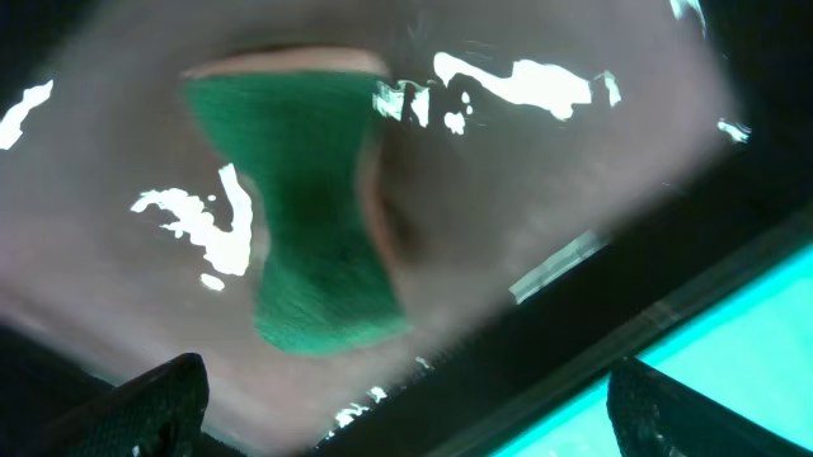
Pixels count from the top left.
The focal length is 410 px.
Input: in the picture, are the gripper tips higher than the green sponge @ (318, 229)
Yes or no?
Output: No.
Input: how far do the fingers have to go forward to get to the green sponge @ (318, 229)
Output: 36 millimeters.
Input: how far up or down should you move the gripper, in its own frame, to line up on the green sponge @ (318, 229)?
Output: 20 millimeters up.
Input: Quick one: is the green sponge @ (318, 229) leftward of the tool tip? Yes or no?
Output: Yes.
